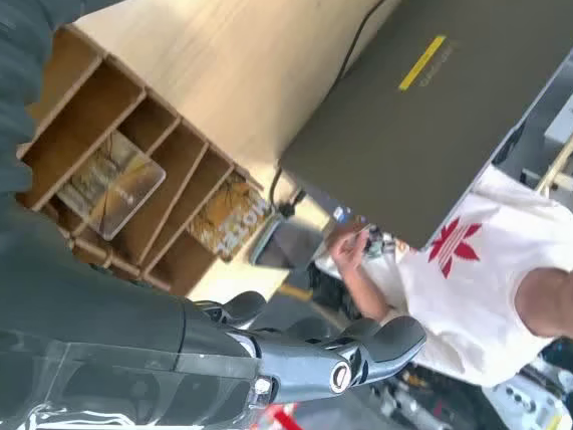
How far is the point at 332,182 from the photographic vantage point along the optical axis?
46.5cm

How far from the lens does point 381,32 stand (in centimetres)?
54.0

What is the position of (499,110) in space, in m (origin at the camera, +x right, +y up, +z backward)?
(0.187, 0.092, -0.365)

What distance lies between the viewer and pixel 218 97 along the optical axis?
1.411 feet

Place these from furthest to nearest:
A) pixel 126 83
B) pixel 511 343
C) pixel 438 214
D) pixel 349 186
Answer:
1. pixel 511 343
2. pixel 349 186
3. pixel 438 214
4. pixel 126 83

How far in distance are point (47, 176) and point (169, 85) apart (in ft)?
0.506

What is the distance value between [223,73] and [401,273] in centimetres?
65.3

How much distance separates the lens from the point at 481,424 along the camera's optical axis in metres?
1.797

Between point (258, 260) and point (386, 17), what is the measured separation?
365 mm

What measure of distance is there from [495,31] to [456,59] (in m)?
0.044

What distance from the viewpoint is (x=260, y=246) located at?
600 millimetres

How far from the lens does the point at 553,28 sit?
1.216 ft

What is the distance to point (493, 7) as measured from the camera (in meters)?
0.435

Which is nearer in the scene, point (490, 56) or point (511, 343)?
point (490, 56)

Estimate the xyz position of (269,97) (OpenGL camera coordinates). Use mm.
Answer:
(-17, 129, -479)

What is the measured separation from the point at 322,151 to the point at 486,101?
18.7cm

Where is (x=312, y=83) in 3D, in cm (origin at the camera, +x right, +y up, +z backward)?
(3.2, 15.6, -51.6)

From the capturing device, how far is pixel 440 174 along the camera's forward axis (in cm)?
37.4

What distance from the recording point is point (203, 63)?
400 mm

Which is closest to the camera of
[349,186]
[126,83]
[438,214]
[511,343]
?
[126,83]

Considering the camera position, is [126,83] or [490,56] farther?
[490,56]

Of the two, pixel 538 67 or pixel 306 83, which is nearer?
pixel 538 67

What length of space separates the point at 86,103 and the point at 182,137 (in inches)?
2.45
